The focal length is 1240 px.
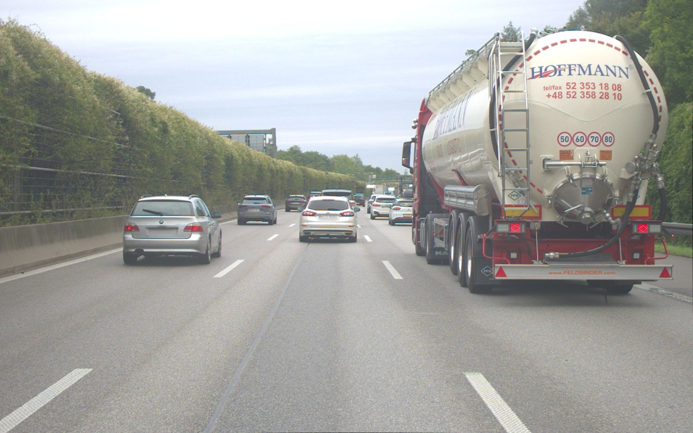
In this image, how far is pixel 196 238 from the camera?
24212 millimetres

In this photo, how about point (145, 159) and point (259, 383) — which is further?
point (145, 159)

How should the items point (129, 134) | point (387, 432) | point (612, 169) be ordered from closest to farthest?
point (387, 432), point (612, 169), point (129, 134)

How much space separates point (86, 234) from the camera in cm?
2991

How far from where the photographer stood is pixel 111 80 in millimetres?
37370

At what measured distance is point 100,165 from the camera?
1374 inches

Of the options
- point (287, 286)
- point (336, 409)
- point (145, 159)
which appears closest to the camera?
point (336, 409)

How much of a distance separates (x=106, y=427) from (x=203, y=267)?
16.8 metres

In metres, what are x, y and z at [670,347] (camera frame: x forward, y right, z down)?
(12.32, 3.25, 1.34)

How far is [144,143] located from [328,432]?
35.5m

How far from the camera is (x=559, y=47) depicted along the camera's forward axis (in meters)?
15.9

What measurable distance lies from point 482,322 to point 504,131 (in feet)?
9.08

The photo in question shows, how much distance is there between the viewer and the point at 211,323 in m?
14.4

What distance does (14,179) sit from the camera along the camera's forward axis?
1007 inches

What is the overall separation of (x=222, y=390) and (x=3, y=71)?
15513 millimetres

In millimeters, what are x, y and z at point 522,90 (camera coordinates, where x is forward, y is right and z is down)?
(15389, 2220, -1508)

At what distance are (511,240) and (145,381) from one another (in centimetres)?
840

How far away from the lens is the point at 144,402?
8979 mm

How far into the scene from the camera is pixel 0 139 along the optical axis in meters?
24.7

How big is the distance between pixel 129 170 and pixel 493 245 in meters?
23.4

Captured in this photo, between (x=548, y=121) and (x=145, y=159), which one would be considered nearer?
(x=548, y=121)

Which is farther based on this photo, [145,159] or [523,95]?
[145,159]

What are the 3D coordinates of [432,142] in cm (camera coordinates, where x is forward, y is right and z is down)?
(2887, 205, -161)
